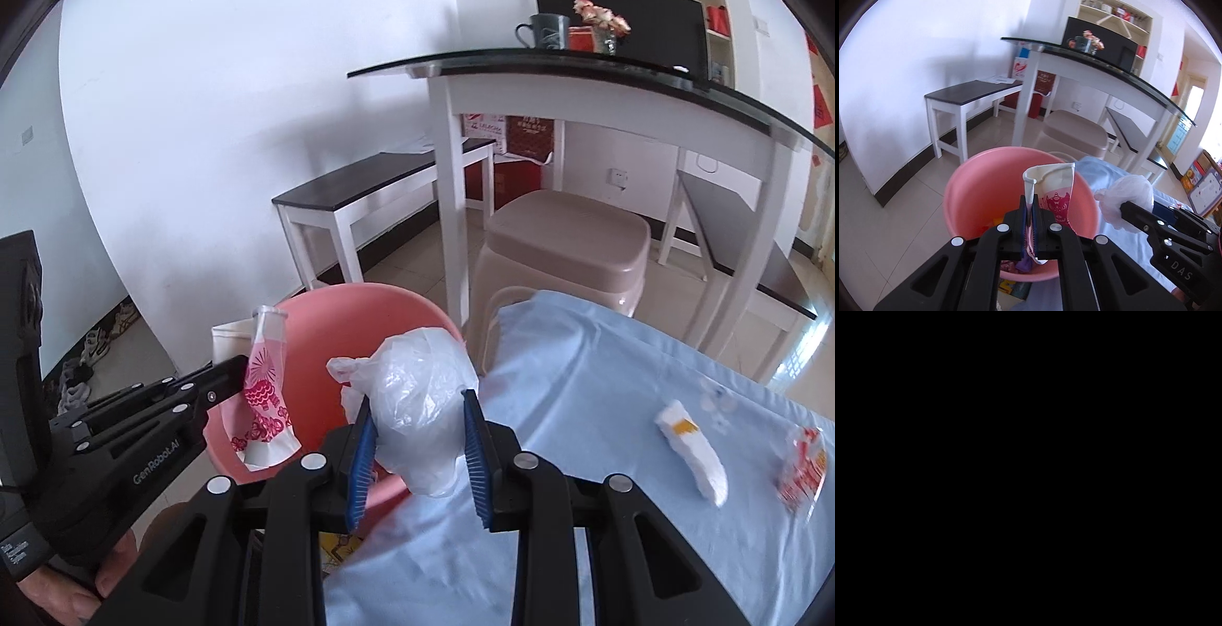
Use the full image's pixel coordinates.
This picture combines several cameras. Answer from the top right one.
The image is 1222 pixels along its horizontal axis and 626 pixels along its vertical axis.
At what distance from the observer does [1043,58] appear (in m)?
0.46

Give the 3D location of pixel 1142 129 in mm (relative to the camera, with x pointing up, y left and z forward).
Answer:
(426, -1462, 1472)

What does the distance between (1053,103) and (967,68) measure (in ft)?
3.69

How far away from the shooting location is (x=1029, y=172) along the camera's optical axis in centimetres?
12.2

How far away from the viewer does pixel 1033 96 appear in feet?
5.13

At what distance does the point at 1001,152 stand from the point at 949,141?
0.97 m

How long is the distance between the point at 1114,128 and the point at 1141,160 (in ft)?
1.56

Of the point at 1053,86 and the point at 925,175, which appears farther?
the point at 1053,86

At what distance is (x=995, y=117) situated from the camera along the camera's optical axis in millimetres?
1580

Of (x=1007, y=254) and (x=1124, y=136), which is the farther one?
(x=1124, y=136)

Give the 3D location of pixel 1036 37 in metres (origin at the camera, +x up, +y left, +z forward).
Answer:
(1.441, -0.084, 1.263)

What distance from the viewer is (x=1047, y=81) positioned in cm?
142.4

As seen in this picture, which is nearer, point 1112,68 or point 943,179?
point 1112,68

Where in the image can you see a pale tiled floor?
(901, 193)

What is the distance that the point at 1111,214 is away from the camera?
0.14 meters

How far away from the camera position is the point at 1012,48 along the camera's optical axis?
1.26m

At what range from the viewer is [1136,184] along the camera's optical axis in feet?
0.39

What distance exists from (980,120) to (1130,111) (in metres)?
1.70
